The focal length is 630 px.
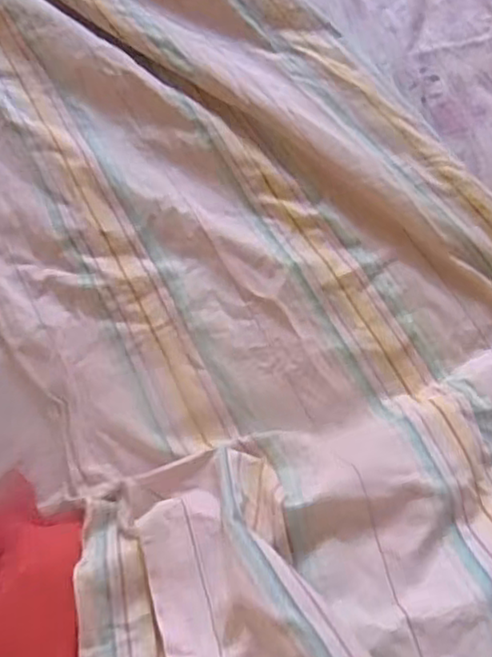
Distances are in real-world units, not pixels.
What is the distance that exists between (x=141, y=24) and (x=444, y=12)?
40.1cm

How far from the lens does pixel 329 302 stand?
26.92 inches

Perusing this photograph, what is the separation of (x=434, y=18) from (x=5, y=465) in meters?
0.72

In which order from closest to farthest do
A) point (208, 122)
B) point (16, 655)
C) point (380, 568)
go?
1. point (380, 568)
2. point (16, 655)
3. point (208, 122)

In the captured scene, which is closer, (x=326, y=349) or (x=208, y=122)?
(x=326, y=349)

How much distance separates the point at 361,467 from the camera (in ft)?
1.86

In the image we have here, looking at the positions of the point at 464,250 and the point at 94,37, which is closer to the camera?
the point at 464,250

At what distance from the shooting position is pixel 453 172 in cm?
68.6

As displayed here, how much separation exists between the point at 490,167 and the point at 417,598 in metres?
0.47

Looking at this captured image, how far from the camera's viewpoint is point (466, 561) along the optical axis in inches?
20.54

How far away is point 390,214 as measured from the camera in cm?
68.7

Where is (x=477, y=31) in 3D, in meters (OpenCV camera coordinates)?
(0.305, -0.391, 0.738)

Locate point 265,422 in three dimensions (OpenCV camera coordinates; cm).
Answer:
(2.4, 8.7, 66.5)

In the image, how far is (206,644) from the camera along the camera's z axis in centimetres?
52.1

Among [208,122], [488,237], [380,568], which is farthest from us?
[208,122]

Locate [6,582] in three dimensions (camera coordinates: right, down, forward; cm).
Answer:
(-20.1, 20.9, 63.8)

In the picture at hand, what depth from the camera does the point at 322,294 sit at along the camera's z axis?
68.6 cm

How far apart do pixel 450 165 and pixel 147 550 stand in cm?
49.3

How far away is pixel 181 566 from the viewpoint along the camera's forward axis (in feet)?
1.83

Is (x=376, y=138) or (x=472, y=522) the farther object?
(x=376, y=138)

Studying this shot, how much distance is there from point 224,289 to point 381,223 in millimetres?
191

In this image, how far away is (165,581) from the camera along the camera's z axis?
1.807ft

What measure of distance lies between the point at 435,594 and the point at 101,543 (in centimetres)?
27.8
